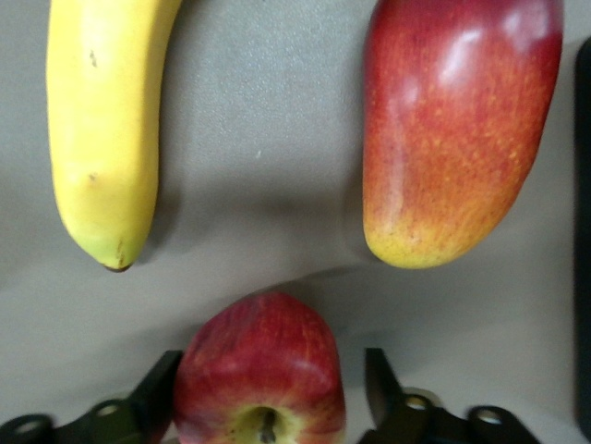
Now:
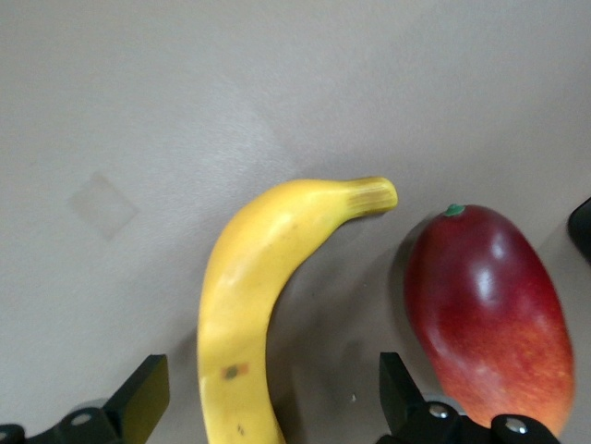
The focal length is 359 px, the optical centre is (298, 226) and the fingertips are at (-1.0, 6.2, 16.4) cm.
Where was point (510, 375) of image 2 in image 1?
[456, 119]
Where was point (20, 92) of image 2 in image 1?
out of view
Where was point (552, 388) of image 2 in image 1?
[494, 165]
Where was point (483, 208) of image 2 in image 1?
out of view
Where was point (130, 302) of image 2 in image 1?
out of view
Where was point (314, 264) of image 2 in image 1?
out of view
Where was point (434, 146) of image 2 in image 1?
out of view
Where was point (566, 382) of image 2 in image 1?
[511, 171]
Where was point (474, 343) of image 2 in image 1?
[432, 56]
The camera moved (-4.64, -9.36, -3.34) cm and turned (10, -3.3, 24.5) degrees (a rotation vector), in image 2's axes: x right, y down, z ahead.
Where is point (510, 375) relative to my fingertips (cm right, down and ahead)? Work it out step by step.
Match in image 1: (456, 119)
Lens distortion: small
With the camera's turn undone = (456, 119) rotated by (-10, 3.3, -24.5) degrees = (427, 123)
Shift in y = 123 − 375 = -252 px
Pixels from centre = 123 − 226 = -103 px
Depth = (focal length × move down − pixels from centre × move ahead) ÷ shift = (359 × (-9.36) − (-103) × (-3.34)) ÷ (-252) = (-3360.24 − 344.02) ÷ (-252) = -3704.26 ÷ (-252) = 14.7 cm
Right of the camera ≈ 8.8 cm
Down from the camera ≈ 6.2 cm
From the fingertips = (right, down, depth) − fingertips = (8.8, 6.2, 14.7) − (-1.0, 6.2, 16.4) = (9.8, 0.0, -1.7) cm
Would the fingertips close on that exact spot? no
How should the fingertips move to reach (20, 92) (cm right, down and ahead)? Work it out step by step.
Match in image 1: out of view, so can't triangulate
Estimated depth ≈ 17.7 cm
Right of the camera = (x − centre x) × depth ÷ focal length = (20 − 298) × 17.7 ÷ 359 = -13.7 cm
Down from the camera = (y − centre y) × depth ÷ focal length = (92 − 226) × 17.7 ÷ 359 = -6.6 cm
From the fingertips = (right, down, depth) − fingertips = (-13.7, -6.6, 17.7) − (-1.0, 6.2, 16.4) = (-12.7, -12.8, 1.3) cm
Would the fingertips close on that exact spot? no
